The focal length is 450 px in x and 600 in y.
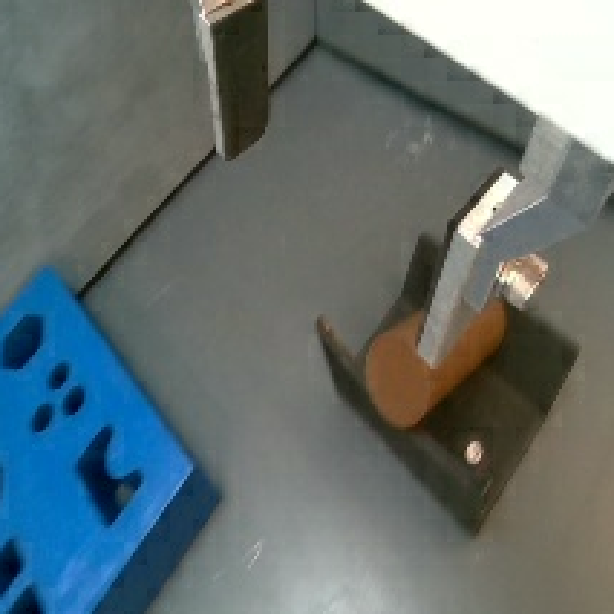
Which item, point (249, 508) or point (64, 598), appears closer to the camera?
point (64, 598)

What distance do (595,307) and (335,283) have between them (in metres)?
0.192

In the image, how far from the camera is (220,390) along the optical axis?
0.366m

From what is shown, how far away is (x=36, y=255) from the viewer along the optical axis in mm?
426

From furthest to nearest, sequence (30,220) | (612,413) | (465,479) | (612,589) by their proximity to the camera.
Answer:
1. (30,220)
2. (612,413)
3. (612,589)
4. (465,479)

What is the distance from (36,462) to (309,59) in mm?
412

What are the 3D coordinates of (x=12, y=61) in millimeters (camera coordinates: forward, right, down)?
(414, -274, -171)

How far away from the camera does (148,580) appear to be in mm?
294

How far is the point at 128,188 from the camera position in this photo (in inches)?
17.89

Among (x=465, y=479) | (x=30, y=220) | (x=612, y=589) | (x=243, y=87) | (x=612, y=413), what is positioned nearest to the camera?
(x=243, y=87)

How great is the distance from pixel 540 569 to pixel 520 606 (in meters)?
0.021

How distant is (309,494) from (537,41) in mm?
279

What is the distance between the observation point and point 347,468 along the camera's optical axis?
0.315m

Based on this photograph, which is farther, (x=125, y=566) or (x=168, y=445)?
(x=168, y=445)

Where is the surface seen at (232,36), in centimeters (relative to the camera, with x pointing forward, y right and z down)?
(13.1, -2.2, -5.9)

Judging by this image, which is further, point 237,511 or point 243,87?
point 237,511

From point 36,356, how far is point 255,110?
0.303 m

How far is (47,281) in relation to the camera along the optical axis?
0.394m

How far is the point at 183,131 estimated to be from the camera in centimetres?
47.1

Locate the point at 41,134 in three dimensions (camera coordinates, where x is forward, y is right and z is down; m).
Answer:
(0.424, -0.253, -0.124)

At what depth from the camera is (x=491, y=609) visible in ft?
0.856

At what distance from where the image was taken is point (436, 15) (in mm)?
77
